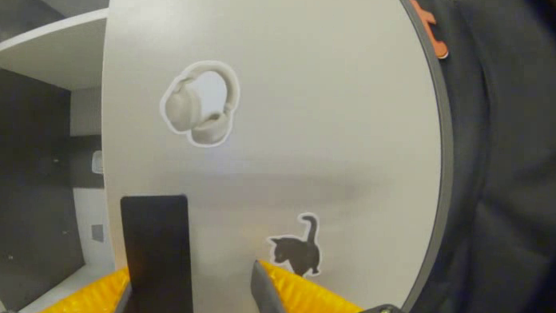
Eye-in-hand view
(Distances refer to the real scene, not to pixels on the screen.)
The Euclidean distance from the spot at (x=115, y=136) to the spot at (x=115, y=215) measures 5.7 cm.
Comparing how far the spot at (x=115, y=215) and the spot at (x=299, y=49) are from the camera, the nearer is the spot at (x=115, y=215).
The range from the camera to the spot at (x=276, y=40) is 15.7 cm.
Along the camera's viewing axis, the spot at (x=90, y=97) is 40.6 cm out.
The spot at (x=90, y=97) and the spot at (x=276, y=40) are 45.4 cm apart.
